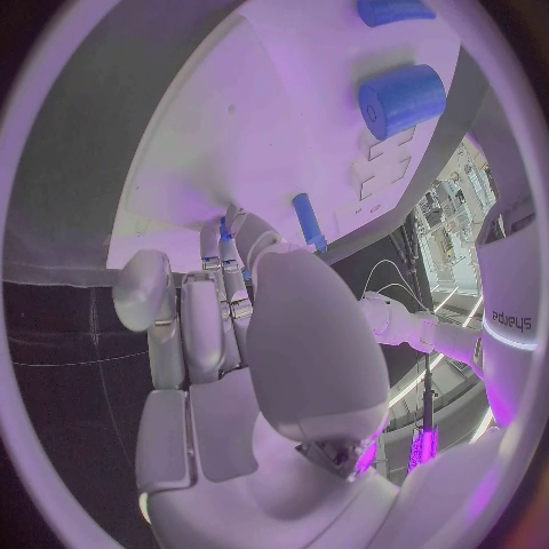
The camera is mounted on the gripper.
Estimate how far from the lens the spot at <175, 207> is. Give it in cm. -> 10.4
If I'm looking through this camera, how far away is the spot at <366, 254> (cm)? -> 67.6
The spot at <294, 235> is it farther from camera than the spot at <313, 153>? -> Yes
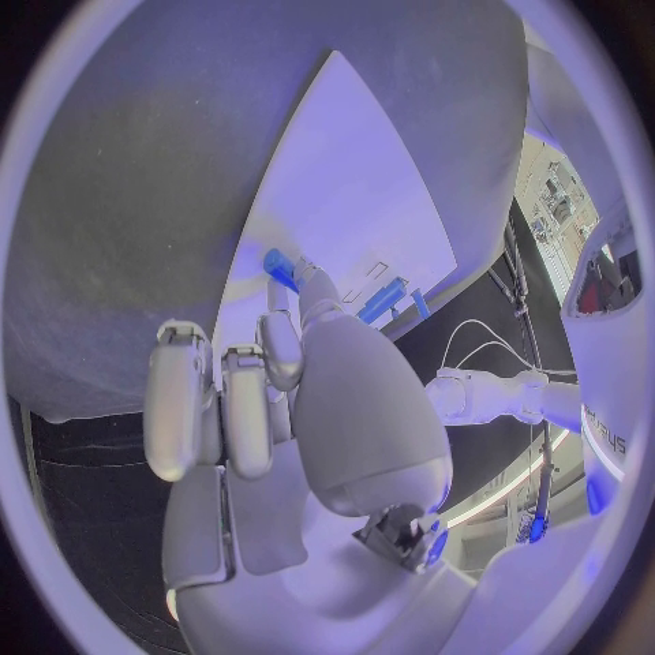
Estimate how far from the lens the spot at <399, 279> is. Give it in cm. -> 18.2
If I'm looking through this camera, how far away is the spot at <291, 157> (cm)? -> 7.2
The task board seen at <369, 217> is it farther from camera than the spot at <412, 288>? -> No
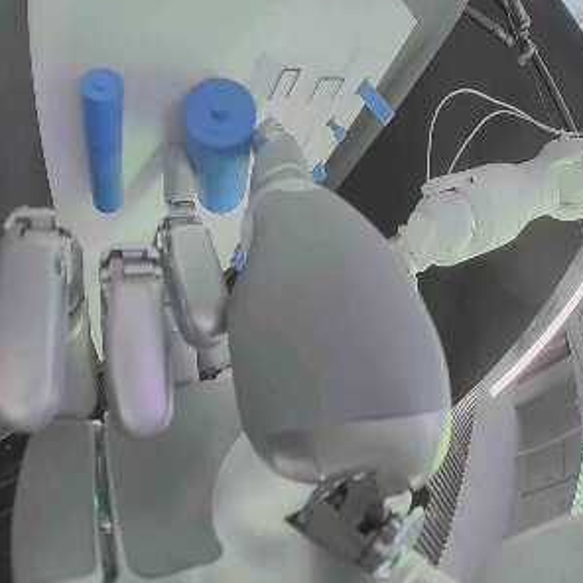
Estimate how far from the lens the thinner blue rod seen at <101, 136> is. Give it in cm. -> 6.2
If I'm looking through this camera, how far away is the spot at <408, 154> (cm)? -> 70.1
The spot at <205, 69> is it farther from camera than the spot at <113, 103>? -> Yes
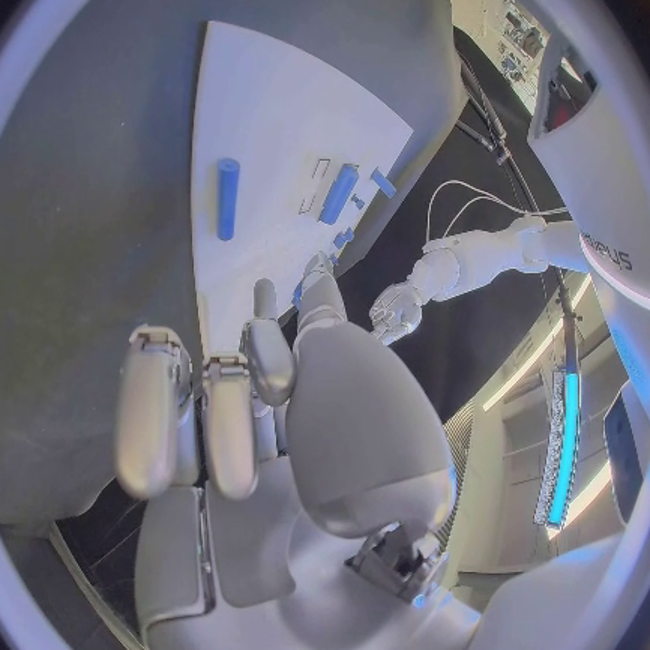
Estimate how far from the lens the blue cylinder seen at <227, 198> is. Give it in cm. -> 11.3
If I'm looking through this camera, how far away is the blue block seen at <340, 192> (cm)? -> 20.7
The spot at <212, 320> is it farther from camera than the spot at <461, 225>? -> No
